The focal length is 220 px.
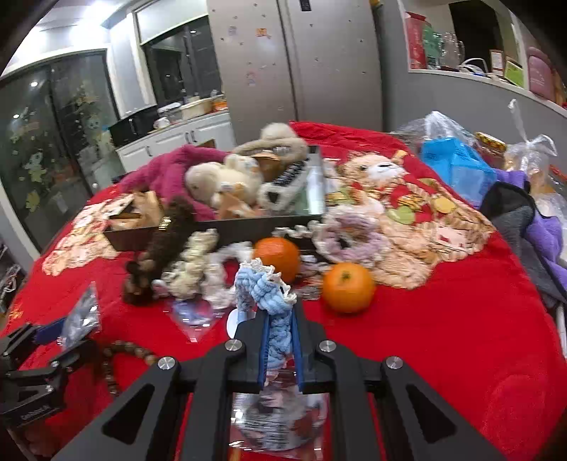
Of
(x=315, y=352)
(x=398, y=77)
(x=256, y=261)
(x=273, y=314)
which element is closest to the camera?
(x=315, y=352)

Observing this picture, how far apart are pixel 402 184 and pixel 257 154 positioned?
19.7 centimetres

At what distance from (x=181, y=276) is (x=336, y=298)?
0.124 meters

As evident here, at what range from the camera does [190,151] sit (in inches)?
11.30

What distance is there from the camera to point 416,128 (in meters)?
0.443

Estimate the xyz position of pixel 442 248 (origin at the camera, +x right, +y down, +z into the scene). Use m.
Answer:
(0.167, 0.004, 0.176)

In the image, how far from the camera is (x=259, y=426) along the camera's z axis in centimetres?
9.6

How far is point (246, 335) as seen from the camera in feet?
0.273

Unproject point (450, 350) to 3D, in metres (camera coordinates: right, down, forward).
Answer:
(0.124, 0.077, 0.107)

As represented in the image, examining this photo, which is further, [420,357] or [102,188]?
[102,188]

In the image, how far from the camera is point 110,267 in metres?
0.242

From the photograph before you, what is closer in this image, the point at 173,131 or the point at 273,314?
the point at 273,314

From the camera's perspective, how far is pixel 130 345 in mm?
144

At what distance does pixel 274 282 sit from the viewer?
11.1cm

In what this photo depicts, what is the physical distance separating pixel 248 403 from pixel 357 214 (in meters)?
0.177

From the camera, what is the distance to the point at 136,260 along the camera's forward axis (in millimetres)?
170

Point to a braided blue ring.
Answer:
[264, 291]

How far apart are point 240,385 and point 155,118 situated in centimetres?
230.8
